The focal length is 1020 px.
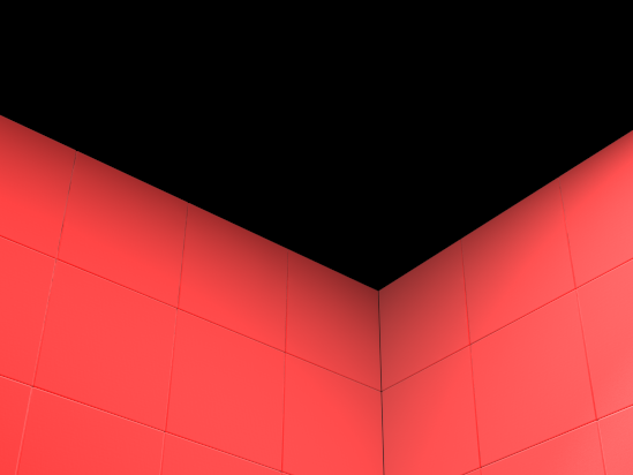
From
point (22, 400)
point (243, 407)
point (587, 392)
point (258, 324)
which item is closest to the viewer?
point (22, 400)

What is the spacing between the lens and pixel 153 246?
3.81m

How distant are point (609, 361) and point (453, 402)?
69 cm

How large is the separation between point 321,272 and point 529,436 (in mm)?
1214

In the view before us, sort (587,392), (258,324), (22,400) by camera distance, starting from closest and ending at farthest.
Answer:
(22,400) < (587,392) < (258,324)

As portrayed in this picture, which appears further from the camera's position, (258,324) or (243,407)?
(258,324)

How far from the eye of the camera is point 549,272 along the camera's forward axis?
3.75 metres

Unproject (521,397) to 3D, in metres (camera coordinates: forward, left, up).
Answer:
(3.61, -0.71, -0.56)

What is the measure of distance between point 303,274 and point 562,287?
110 cm

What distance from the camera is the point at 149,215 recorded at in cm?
387

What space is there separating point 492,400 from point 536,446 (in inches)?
11.4

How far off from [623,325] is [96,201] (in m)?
1.88

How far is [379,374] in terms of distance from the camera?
4290 millimetres

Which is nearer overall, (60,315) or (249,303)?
(60,315)

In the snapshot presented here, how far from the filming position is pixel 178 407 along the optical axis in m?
3.53

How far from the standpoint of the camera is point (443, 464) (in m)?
3.79

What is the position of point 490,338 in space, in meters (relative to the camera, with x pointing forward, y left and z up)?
(3.85, -0.64, -0.38)

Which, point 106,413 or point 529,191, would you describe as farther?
point 529,191

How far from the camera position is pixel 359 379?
419 cm

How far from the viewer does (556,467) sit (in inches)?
133

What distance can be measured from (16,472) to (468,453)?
161cm

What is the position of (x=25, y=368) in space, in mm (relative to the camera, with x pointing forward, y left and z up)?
(3214, 933, -421)

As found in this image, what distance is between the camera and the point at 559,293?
144 inches
